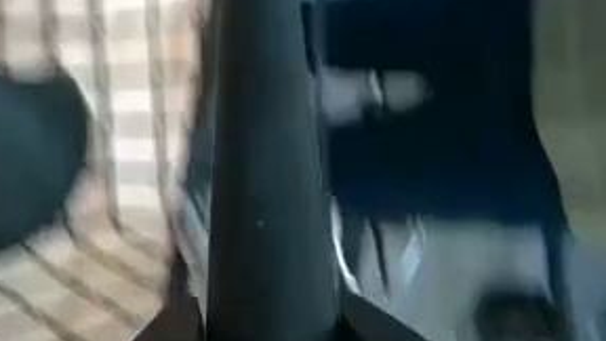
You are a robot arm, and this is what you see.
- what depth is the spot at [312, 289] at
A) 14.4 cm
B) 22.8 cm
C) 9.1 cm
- C)
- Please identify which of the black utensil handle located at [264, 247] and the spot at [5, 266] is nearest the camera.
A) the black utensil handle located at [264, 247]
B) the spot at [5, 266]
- A)
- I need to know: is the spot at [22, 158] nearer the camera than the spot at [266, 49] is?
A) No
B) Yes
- A)
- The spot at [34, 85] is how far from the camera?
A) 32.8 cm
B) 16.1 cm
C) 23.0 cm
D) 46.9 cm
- A)
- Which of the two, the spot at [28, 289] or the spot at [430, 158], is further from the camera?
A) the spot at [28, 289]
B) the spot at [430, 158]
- B)
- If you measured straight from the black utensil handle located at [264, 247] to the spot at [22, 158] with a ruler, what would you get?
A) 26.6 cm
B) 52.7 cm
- A)
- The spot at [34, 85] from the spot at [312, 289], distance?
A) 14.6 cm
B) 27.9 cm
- B)
